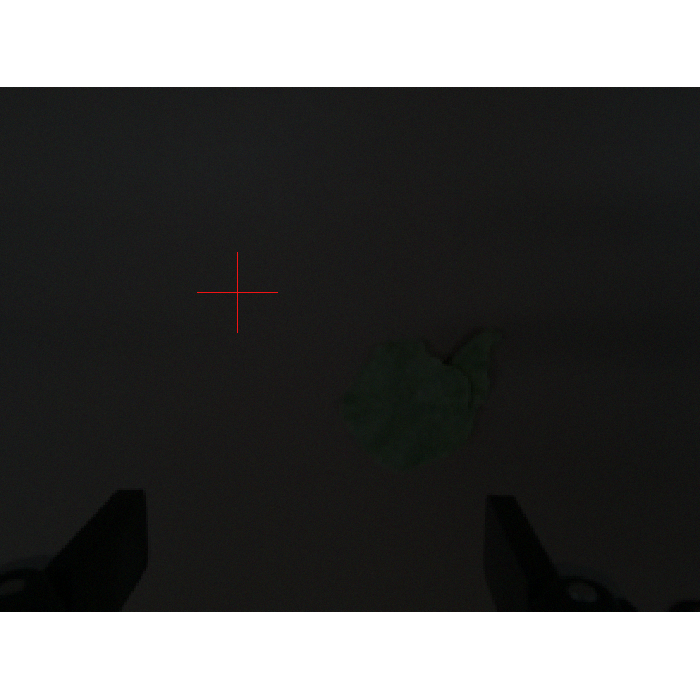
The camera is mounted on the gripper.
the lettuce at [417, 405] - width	0.123 metres
